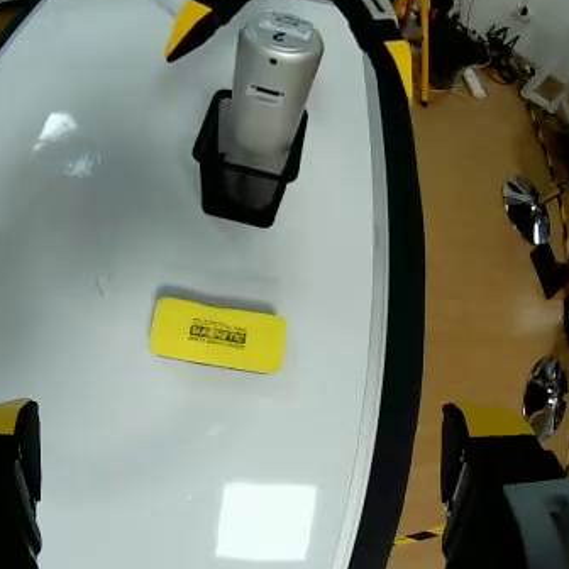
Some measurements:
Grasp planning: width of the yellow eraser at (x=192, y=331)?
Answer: 4.7 cm
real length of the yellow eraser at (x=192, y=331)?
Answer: 10.8 cm
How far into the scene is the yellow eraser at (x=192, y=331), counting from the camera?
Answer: 28.3 cm
